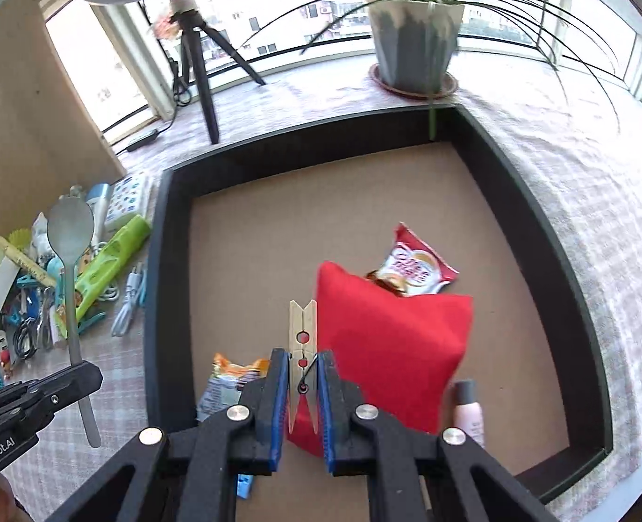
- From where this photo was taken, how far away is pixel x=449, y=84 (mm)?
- Roughly 337 millimetres.
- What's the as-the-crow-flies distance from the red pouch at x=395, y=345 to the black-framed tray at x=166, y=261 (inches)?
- I get 7.3 inches.
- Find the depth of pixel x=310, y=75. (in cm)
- 39.8 centimetres from the camera.
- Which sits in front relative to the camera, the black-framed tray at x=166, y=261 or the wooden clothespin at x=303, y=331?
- The wooden clothespin is closest.
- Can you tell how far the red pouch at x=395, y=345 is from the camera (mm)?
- 150 millimetres.
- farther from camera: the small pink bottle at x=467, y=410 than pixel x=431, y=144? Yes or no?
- No
